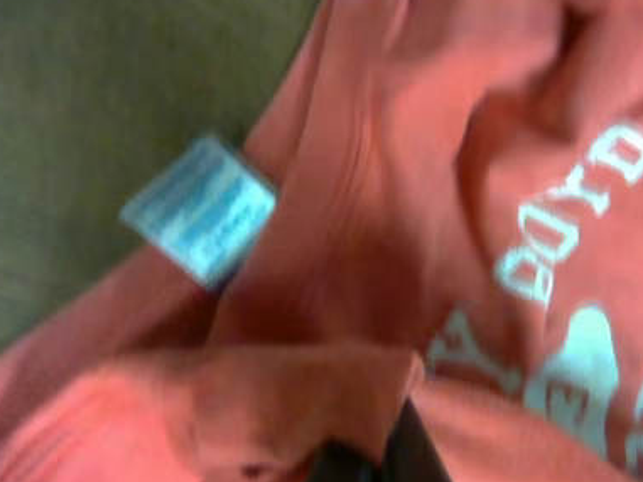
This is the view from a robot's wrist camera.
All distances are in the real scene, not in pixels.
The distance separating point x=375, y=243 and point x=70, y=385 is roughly 3.9 in.
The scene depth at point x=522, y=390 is 7.6 in.
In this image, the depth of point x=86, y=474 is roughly 6.5 in.
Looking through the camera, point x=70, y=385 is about 6.3 in away.
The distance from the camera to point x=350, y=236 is 7.1 in.
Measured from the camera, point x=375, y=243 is 7.2 in away.
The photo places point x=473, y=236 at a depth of 7.6 in.
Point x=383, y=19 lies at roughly 7.2 in from the camera.
